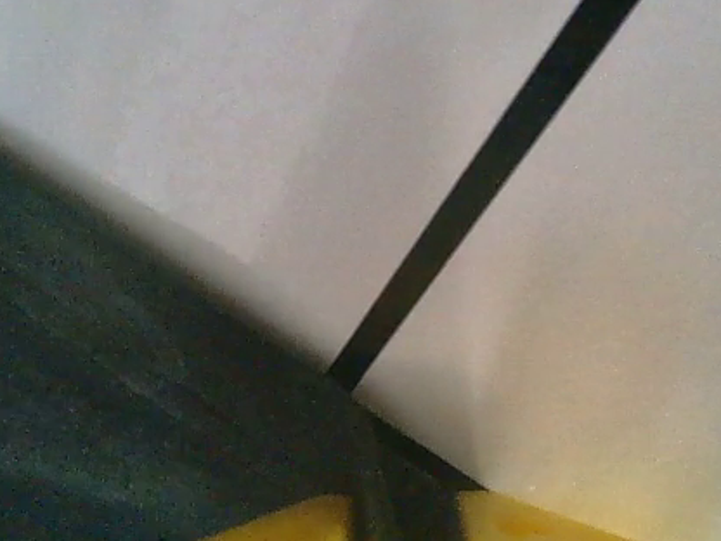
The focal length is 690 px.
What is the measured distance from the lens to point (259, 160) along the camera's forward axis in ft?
0.247

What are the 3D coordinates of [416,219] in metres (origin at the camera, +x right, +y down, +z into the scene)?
(0.006, -0.005, 0.072)

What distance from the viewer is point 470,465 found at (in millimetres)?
87

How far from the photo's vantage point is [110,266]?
0.298 ft

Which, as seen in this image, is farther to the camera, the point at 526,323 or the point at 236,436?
the point at 236,436

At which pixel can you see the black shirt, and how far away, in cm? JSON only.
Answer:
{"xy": [11, 441], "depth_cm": 11.5}

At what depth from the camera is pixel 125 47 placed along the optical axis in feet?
0.244

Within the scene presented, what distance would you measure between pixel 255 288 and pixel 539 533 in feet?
0.142

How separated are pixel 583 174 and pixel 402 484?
0.047m

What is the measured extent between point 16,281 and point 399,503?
6.1 centimetres

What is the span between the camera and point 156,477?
4.21 inches

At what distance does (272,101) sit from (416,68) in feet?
0.052

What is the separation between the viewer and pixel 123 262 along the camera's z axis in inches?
3.54

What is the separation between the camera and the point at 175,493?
10.7 centimetres

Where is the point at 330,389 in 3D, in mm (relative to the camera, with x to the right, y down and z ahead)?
(-4, 15, 89)

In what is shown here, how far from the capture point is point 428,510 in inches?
3.38

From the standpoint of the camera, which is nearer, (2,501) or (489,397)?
(489,397)

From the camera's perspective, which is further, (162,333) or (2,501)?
(2,501)
